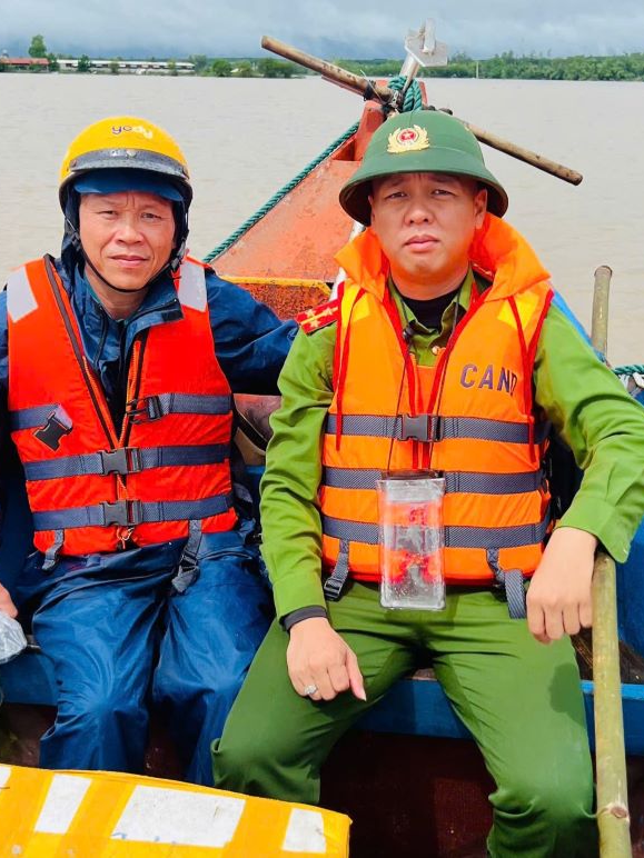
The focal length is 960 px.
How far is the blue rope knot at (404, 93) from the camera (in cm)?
558.2
